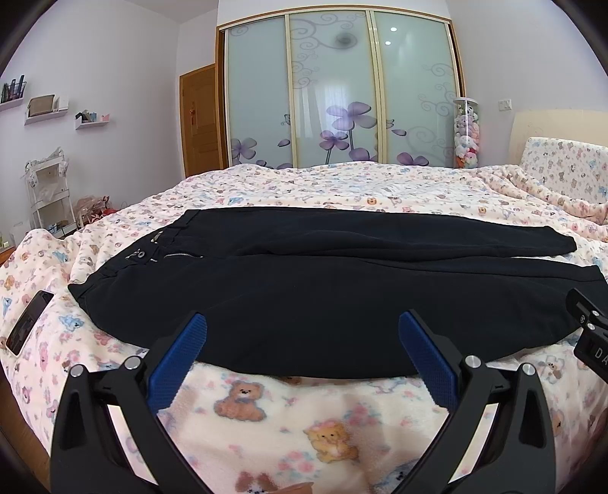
Q1. How much farther than point column 350, row 68 is point column 145, row 116 from the camera? Answer in a sentence.
A1. Along the optical axis, point column 145, row 116 is offset behind point column 350, row 68 by 1.2 feet.

Q2. How far is point column 404, row 141 from me, looking through this camera? Answer in a sentence.
A2. From where the picture was taken, point column 404, row 141 is about 6.2 feet away.

Q3. Compare point column 395, row 363 with point column 182, row 220: which one is closer to the camera? Answer in a sentence.
A3. Of point column 395, row 363 and point column 182, row 220, the lower depth value goes to point column 395, row 363.

Q4. Say which is more distant from the camera: point column 431, row 411 or point column 166, row 150. Answer in a sentence.
A4. Out of point column 431, row 411 and point column 166, row 150, the one further from the camera is point column 166, row 150.

Q5. Tell me the distance between point column 431, row 411 and point column 350, row 68. Answer in a sentence.
A5. The estimated distance from point column 350, row 68 to point column 431, row 411 is 8.0 feet.

Q6. distance from point column 166, row 150 to point column 182, row 220? Answer in a sentence.
A6. The distance separating point column 166, row 150 and point column 182, row 220 is roughly 9.7 feet.

